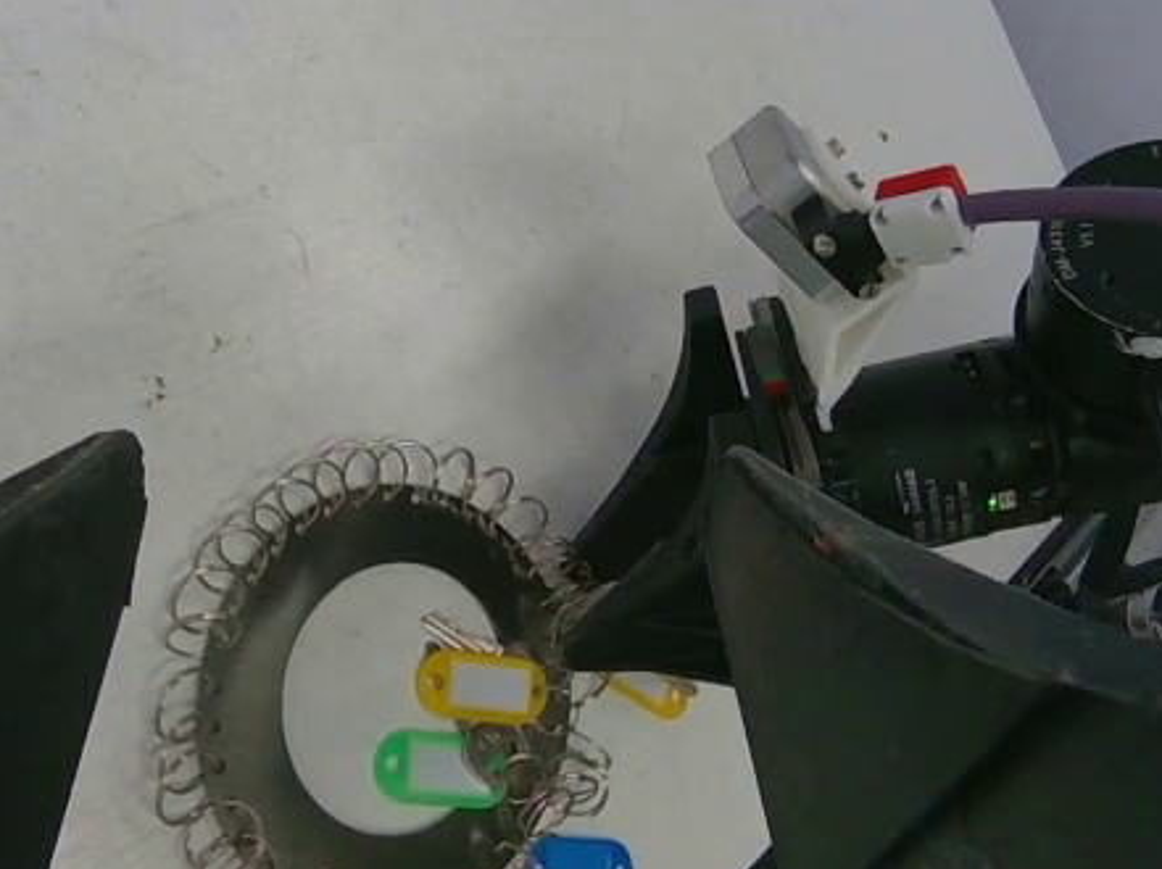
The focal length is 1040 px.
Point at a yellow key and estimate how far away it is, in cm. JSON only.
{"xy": [457, 685], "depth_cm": 35.3}
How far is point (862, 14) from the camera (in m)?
0.594
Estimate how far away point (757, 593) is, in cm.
12.4
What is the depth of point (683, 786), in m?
0.400
